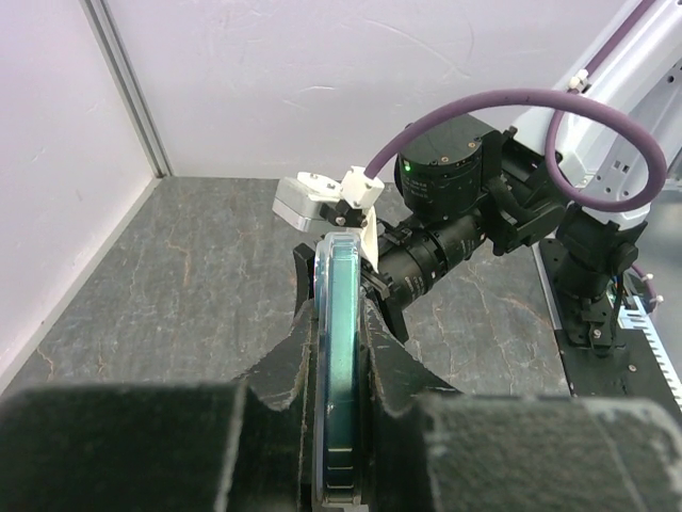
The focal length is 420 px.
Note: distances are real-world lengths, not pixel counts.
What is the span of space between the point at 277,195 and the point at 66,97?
590mm

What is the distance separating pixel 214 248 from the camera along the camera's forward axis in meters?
0.700

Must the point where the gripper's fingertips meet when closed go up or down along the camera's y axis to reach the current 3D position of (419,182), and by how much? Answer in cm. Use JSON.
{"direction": "up", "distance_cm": 6.9}

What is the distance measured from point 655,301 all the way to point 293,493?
0.660 metres

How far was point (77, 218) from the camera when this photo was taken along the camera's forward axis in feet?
2.237

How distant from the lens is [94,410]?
0.033 meters

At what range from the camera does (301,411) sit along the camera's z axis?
0.224 ft

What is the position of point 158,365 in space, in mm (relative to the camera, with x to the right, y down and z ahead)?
(-247, 141, 543)

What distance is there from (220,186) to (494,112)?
53.6 centimetres

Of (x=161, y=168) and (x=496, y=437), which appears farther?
(x=161, y=168)

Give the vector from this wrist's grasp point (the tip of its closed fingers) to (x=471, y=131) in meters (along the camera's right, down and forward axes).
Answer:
(0.085, -0.103, 0.131)

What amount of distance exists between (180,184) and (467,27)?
59.9 cm

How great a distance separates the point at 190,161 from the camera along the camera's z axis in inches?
34.99

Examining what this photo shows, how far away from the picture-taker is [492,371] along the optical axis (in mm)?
514

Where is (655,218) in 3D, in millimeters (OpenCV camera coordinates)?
(523, -66, 699)

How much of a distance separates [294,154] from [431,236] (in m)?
0.592

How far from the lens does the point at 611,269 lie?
0.508 metres

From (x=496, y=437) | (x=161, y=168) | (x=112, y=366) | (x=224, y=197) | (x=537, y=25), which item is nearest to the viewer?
(x=496, y=437)

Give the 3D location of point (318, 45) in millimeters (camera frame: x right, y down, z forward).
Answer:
(-49, -355, 695)

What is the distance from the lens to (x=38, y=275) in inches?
24.02

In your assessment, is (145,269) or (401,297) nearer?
(401,297)

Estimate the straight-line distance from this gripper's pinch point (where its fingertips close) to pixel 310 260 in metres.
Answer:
0.153

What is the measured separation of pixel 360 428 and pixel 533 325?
525 mm

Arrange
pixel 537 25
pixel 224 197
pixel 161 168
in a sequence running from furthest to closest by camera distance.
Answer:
pixel 161 168
pixel 224 197
pixel 537 25

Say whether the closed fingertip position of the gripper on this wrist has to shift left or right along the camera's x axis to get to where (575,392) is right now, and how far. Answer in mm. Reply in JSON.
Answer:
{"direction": "right", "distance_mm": 20}

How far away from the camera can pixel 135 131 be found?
2.694 feet

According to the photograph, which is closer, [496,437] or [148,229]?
[496,437]
